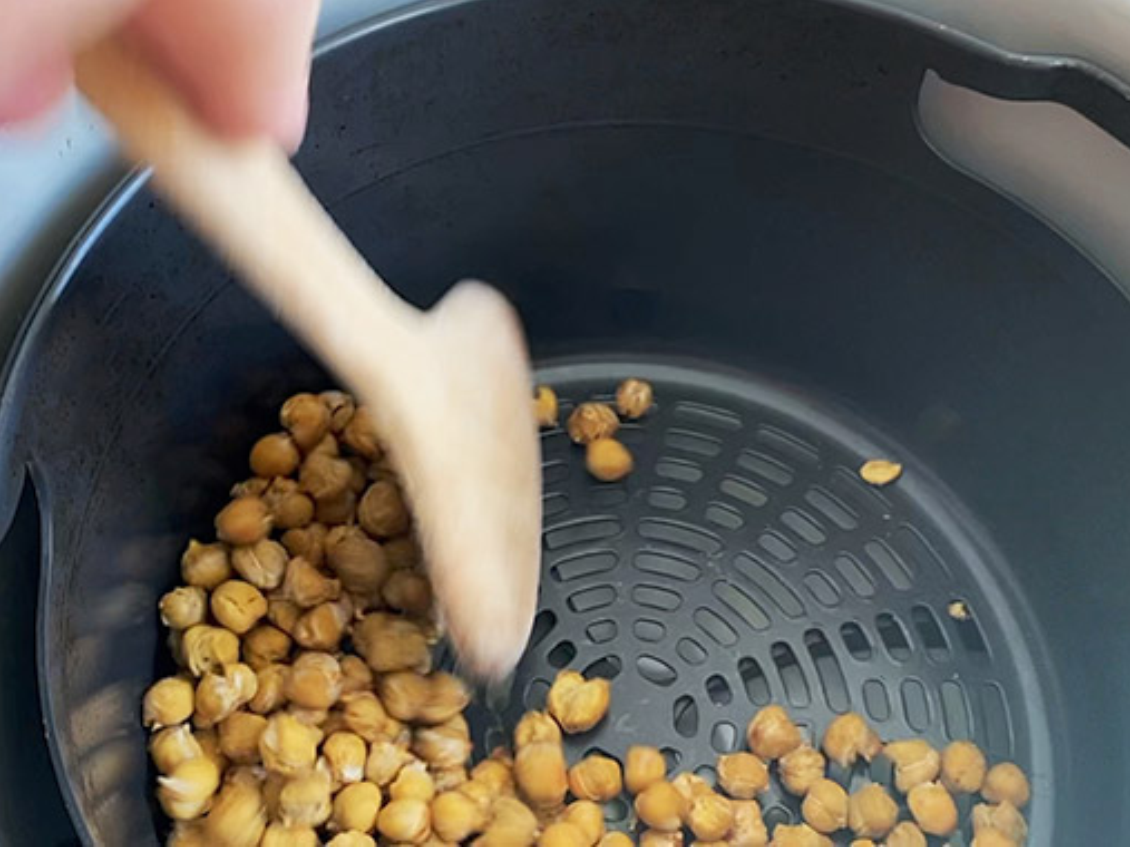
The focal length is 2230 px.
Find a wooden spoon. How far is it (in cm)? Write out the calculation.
Pixel: (371, 351)
Edge pixels: (117, 43), (536, 596)
Span in pixels = √((536 − 117)² + (596 − 43)²) = 694 px
Real span ≈ 17.2 cm
Depth = focal length × real span / span in pixels = 2230 × 17.2 / 694 = 55.3 cm
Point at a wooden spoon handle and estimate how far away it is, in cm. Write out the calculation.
Pixel: (255, 219)
Edge pixels: (90, 50), (397, 357)
Span in pixels = √((397 − 90)² + (357 − 50)²) = 434 px
Real span ≈ 9.8 cm
Depth = focal length × real span / span in pixels = 2230 × 9.8 / 434 = 50.4 cm
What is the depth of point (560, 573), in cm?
67.5
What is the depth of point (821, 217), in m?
0.661
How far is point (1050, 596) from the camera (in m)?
0.662
